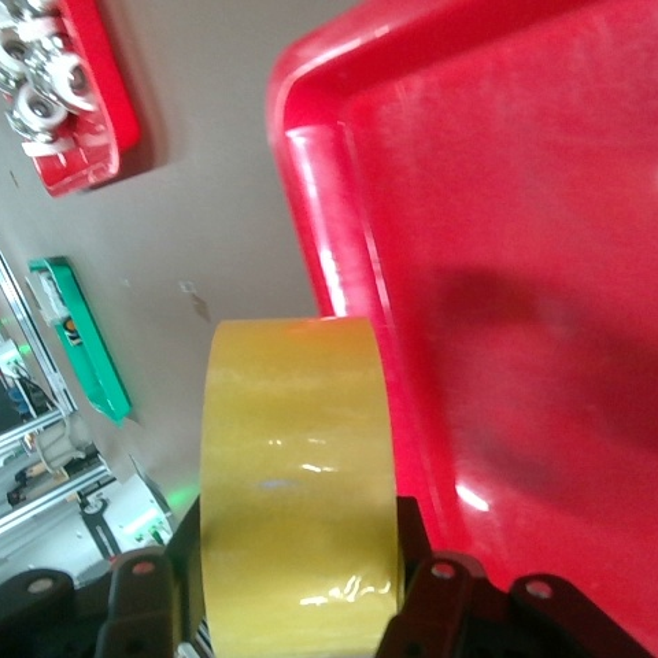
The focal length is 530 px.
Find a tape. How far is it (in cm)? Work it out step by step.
Location: (296, 451)
Edges: (202, 488), (394, 488)
Apparent size = 394 - 202 = 192 px
Actual size ≈ 4.8 cm
Depth = focal length × actual size / apparent size = 530 × 4.8 / 192 = 13.2 cm
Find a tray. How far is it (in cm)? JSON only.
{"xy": [562, 276], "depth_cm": 20.1}
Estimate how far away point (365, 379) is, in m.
0.144
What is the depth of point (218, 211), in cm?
39.8
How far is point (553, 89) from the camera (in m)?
0.175
